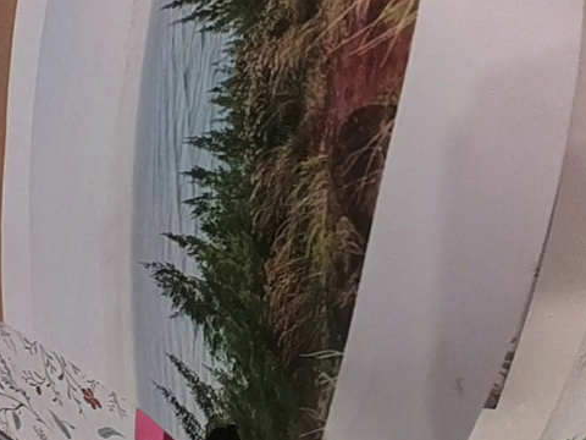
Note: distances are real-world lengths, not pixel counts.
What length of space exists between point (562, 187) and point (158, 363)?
0.180 metres

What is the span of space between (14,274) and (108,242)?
0.122 meters

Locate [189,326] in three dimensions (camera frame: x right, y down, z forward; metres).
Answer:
(-0.042, 0.043, 0.162)

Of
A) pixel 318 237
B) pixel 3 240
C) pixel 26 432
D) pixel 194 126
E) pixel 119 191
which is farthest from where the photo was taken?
pixel 26 432

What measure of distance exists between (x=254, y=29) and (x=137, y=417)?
7.75 inches

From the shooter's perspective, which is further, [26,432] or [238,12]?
[26,432]

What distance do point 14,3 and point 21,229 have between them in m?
0.151

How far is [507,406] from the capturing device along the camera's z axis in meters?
0.140

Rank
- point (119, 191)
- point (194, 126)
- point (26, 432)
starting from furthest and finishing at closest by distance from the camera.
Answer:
point (26, 432) > point (119, 191) > point (194, 126)

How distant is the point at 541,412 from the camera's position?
0.442ft

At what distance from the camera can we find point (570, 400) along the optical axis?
129mm

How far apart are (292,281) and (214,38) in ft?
0.299

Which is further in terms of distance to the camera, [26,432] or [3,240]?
[26,432]

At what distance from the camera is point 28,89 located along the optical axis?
208 mm

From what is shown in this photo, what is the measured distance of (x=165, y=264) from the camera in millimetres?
166

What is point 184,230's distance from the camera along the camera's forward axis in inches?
6.20

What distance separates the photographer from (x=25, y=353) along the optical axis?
27.3 centimetres

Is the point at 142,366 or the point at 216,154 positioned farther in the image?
the point at 142,366

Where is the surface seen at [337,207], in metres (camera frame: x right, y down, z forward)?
(0.013, -0.004, 0.122)

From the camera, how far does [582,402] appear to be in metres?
0.127

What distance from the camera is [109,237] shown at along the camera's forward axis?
18.3 cm

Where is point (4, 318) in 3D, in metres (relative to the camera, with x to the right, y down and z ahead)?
(-0.227, 0.075, 0.265)

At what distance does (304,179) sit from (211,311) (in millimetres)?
63
